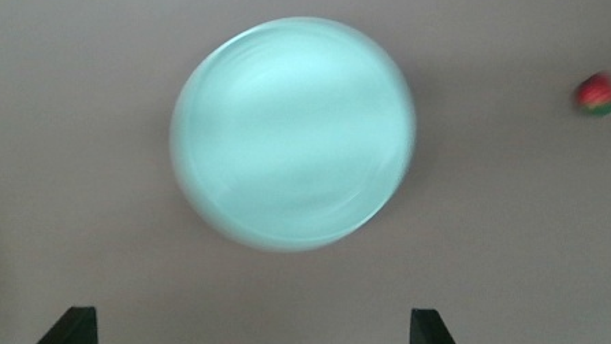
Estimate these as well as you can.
Q1. What up/down adjustment of the end effector, in its own frame, centers it on the plate at (292, 134)?
A1. 2.2cm up

Q2. Along the gripper's forward direction, how far do the fingertips have left to the plate at (292, 134)?
A2. Approx. 30.9cm

Q3. Quick one: is the plate at (292, 134) leftward of the tool tip? Return a boolean.
A3. False

